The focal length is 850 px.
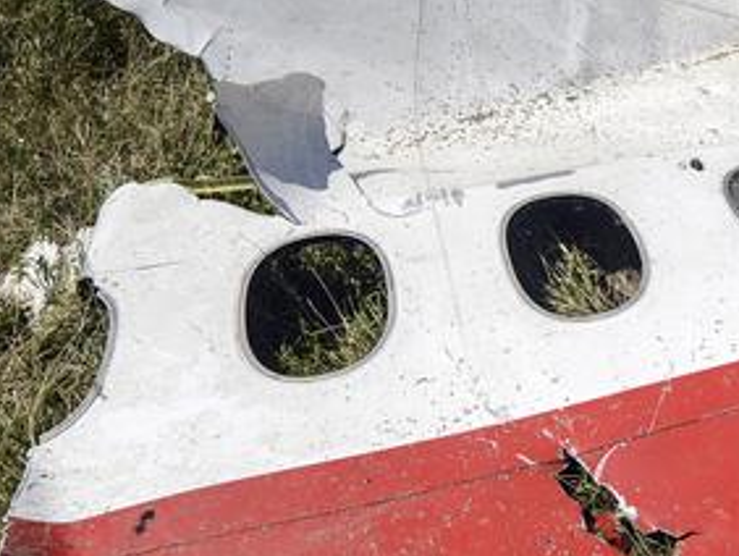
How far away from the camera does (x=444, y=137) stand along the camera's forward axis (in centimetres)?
236

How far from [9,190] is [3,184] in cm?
3

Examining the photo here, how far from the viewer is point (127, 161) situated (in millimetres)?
3243

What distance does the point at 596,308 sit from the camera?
2.21 m

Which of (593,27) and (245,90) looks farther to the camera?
(593,27)

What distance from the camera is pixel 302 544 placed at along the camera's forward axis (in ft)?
5.01

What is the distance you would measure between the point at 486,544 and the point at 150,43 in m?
3.20

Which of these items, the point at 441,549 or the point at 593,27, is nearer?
the point at 441,549

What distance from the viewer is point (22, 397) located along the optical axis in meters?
2.31

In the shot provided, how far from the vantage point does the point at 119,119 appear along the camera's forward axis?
11.4 feet

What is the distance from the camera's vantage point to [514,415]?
1578 mm

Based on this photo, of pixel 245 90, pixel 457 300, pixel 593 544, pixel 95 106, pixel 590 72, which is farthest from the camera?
pixel 95 106

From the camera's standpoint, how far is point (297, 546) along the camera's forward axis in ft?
5.01

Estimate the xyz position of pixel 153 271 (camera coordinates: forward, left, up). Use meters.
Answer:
(1.92, 0.45, 0.02)

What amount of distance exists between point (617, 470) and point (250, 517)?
0.65m

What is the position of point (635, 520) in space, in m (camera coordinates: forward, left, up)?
(1.48, -0.47, -0.43)

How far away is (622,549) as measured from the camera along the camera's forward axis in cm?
149

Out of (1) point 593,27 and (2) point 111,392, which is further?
(1) point 593,27

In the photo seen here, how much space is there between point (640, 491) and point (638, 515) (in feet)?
0.13

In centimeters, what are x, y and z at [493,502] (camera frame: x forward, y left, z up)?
(152, -23, -40)

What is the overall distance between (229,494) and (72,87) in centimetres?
261

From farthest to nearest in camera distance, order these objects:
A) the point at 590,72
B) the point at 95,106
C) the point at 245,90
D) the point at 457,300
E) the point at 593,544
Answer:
the point at 95,106, the point at 590,72, the point at 245,90, the point at 457,300, the point at 593,544

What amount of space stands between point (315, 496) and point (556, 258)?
112cm
